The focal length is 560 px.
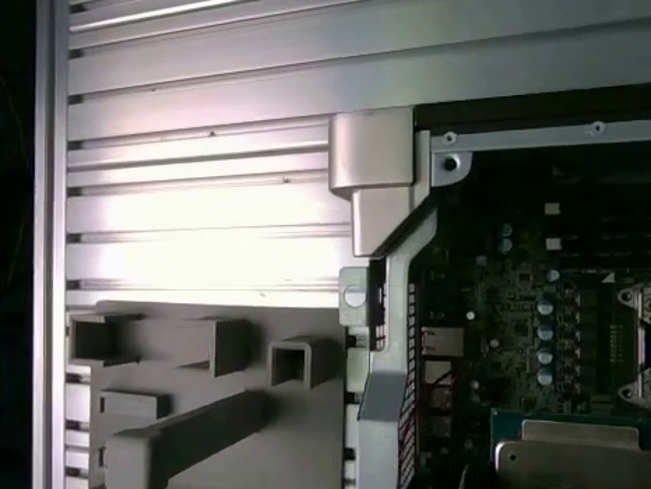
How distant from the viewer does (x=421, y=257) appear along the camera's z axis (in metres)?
0.219

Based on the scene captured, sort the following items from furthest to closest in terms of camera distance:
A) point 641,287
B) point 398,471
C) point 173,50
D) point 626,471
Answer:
point 173,50
point 641,287
point 398,471
point 626,471

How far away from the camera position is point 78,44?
454mm

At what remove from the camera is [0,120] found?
1.674m

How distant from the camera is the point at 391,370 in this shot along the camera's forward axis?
0.681 feet

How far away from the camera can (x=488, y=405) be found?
0.309 metres

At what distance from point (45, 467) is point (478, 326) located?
0.338 metres

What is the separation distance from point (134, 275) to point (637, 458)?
0.360m

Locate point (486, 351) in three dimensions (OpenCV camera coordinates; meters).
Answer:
(0.093, 0.062, 0.315)

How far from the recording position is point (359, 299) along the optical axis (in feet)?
0.696

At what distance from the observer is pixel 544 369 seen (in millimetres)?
304

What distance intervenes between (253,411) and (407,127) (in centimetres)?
23.0

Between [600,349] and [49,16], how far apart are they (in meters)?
0.461

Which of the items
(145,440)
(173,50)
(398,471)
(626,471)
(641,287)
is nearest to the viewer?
(626,471)

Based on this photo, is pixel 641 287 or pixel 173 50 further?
pixel 173 50

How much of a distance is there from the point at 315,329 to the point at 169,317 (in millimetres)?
114

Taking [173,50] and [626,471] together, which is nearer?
[626,471]

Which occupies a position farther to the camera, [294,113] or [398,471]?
[294,113]

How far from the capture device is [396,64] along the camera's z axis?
364 millimetres

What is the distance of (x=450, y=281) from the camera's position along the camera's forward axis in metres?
0.324

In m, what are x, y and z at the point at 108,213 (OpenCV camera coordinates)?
(-0.166, -0.024, 0.428)

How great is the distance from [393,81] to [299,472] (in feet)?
0.859

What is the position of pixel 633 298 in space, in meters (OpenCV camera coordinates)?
(0.169, 0.029, 0.295)
